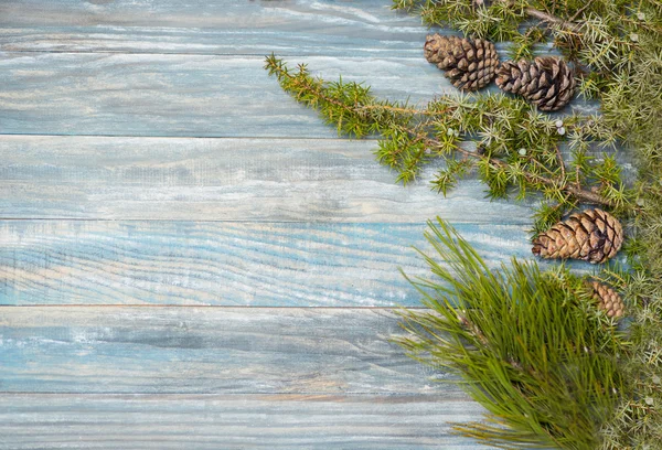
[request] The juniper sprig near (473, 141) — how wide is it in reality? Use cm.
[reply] 7.5 cm
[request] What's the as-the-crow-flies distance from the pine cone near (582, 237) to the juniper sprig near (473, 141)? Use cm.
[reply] 10.3 cm
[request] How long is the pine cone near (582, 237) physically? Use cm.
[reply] 6.4 cm
